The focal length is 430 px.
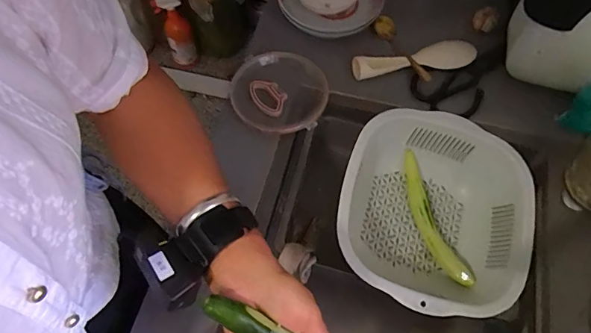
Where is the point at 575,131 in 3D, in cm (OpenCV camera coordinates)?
(40.4, -5.0, 62.2)

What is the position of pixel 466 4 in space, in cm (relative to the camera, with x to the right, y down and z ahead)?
(31.8, -30.1, 80.4)

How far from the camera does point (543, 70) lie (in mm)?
604

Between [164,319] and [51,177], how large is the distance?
1.027 feet

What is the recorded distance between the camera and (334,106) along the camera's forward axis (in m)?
0.66

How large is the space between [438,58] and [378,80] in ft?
0.33

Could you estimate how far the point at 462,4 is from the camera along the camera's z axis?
31.84 inches

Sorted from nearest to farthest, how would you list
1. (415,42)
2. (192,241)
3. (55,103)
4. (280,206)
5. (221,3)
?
(55,103) < (192,241) < (280,206) < (415,42) < (221,3)

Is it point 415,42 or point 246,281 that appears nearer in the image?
point 246,281

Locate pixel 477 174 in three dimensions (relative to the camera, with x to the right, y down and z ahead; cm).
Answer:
(27.3, 1.2, 64.9)

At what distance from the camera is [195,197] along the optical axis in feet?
1.25

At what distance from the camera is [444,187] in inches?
26.76

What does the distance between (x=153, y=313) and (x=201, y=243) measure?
0.20 m

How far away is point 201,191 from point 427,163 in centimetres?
41.1

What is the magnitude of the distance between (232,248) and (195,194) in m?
0.06

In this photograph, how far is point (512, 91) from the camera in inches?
26.21

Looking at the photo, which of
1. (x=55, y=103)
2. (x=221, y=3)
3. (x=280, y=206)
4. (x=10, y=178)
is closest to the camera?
(x=10, y=178)

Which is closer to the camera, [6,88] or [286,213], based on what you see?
[6,88]

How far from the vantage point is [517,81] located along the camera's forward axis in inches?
26.28

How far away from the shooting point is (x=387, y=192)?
677 millimetres

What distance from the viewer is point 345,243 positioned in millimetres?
549

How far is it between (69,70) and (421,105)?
1.581 feet

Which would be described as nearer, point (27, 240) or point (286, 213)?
point (27, 240)
